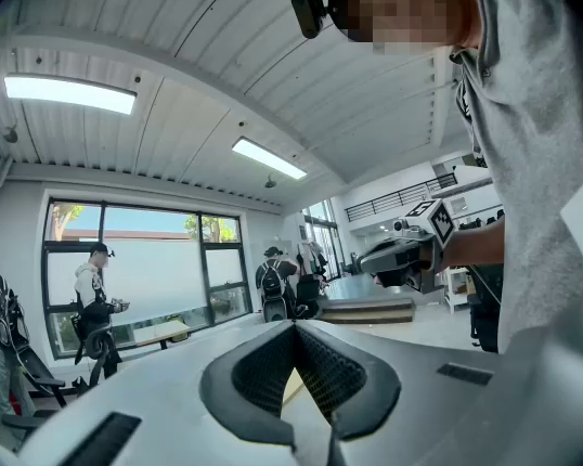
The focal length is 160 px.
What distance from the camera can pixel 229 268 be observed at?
3248 millimetres

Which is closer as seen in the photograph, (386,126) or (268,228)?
(386,126)

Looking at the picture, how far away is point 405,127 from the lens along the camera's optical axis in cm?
201.9

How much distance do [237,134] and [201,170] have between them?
36.28 inches

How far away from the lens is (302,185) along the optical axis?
3539 mm

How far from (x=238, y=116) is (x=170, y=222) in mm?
2146

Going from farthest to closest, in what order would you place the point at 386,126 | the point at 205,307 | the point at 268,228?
the point at 268,228
the point at 205,307
the point at 386,126

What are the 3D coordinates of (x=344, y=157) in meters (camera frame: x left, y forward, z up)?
(-0.932, 2.718, 1.347)

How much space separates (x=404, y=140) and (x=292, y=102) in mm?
2099

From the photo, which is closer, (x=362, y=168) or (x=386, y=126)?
(x=386, y=126)

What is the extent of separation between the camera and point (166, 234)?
2.433 m

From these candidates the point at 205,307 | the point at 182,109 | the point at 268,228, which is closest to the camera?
the point at 182,109

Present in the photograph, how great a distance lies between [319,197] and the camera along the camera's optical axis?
3.792m

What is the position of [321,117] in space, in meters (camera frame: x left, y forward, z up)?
(-0.375, 1.824, 1.460)

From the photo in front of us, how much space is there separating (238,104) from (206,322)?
330.5cm

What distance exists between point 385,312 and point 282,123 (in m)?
3.360

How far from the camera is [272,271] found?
7.170 ft

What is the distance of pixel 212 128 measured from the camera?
1.668 m

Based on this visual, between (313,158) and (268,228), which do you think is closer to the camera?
(313,158)

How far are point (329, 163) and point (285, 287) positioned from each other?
2.248 meters

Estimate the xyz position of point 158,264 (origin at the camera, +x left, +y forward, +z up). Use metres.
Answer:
(2.172, 2.212, -0.503)

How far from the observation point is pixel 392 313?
2383 millimetres

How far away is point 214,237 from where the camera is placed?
3.158 metres
